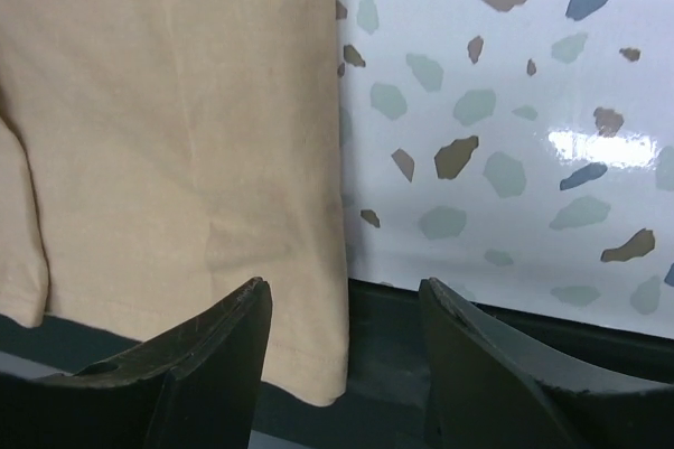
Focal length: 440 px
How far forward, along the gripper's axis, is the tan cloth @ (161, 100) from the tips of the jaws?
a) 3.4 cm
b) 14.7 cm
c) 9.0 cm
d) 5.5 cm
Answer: c) 9.0 cm
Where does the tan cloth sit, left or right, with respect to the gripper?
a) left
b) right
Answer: a) left
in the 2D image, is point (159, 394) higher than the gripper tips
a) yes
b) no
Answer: b) no
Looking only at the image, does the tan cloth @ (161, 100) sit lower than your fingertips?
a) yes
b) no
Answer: b) no
